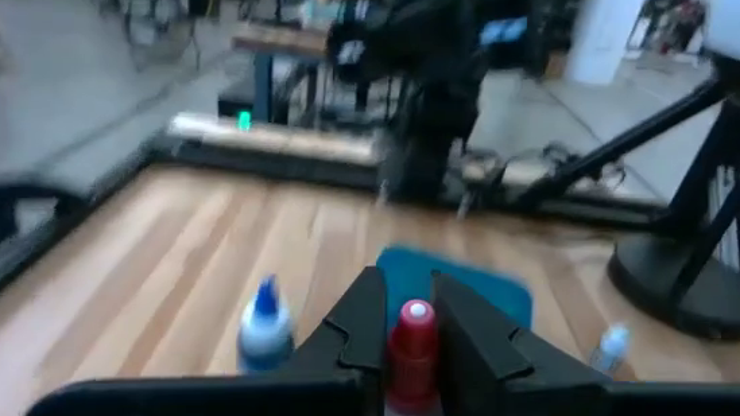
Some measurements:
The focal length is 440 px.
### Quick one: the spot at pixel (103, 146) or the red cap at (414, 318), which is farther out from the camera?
The spot at pixel (103, 146).

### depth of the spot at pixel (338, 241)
Around 48.7 cm.

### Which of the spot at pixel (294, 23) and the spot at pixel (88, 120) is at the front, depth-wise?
The spot at pixel (294, 23).

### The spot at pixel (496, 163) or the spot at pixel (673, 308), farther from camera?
The spot at pixel (496, 163).

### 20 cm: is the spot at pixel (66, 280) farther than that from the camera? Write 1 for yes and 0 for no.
1

